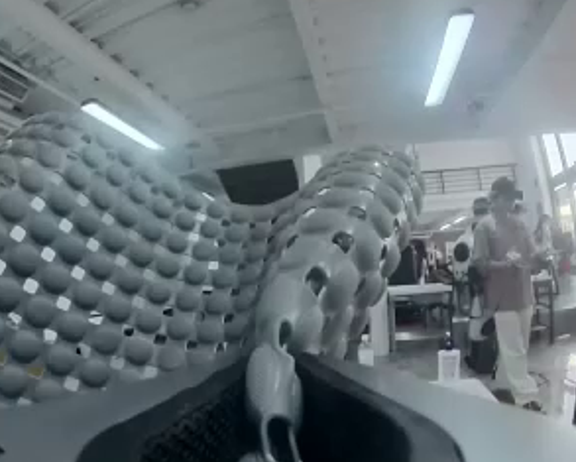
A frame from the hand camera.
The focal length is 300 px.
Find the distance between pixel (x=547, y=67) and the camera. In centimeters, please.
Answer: 217.1 cm
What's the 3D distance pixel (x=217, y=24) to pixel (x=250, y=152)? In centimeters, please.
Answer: 205.2 cm
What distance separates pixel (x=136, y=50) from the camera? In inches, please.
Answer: 77.6 in
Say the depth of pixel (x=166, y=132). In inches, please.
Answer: 130.9 in
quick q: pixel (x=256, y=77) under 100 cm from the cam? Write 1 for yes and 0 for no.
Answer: 0
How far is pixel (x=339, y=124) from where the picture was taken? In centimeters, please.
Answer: 349.5 cm
